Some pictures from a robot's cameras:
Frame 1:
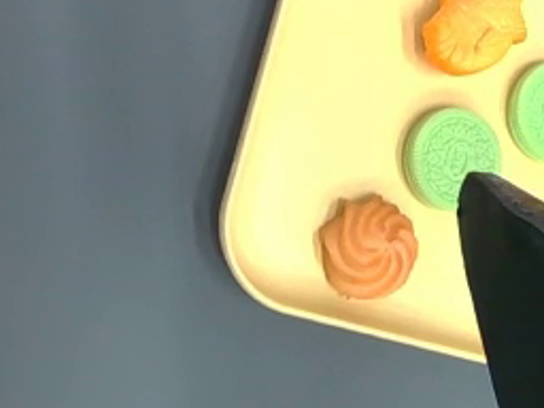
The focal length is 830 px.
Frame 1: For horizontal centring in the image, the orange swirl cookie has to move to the left.
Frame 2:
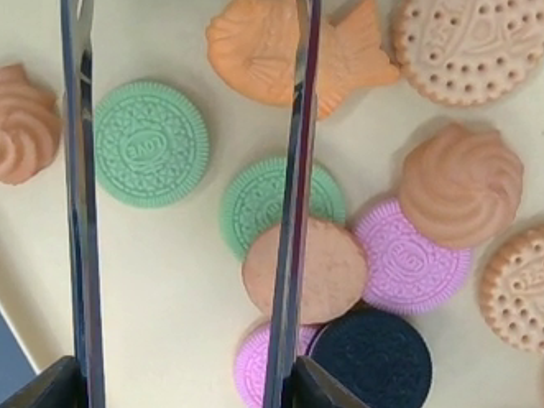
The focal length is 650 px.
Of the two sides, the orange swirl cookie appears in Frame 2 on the right.
